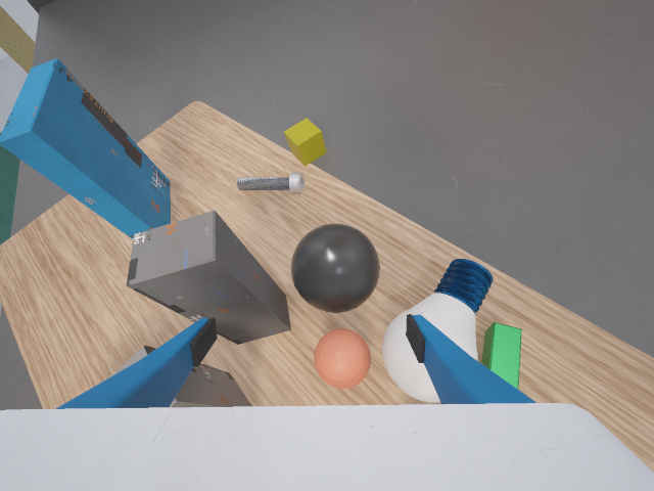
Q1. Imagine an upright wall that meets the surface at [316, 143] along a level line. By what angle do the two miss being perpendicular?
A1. ~90°.

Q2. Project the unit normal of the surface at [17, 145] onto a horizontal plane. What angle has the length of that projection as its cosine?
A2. ~0°.

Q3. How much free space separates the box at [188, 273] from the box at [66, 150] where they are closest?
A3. ~9.6 cm.

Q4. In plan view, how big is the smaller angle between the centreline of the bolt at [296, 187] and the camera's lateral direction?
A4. ~9°.

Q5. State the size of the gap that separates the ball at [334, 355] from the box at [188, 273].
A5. ~2.7 cm.

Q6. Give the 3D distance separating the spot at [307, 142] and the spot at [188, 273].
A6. ~18.1 cm.

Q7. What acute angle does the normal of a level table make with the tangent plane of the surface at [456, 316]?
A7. ~63°.

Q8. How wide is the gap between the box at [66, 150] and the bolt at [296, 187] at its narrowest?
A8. ~7.0 cm.

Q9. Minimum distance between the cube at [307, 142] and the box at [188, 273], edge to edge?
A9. ~12.7 cm.

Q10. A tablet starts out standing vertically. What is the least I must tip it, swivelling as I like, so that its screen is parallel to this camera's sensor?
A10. ~58°.

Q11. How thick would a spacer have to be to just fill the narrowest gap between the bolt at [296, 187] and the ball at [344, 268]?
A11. ~6.4 cm.

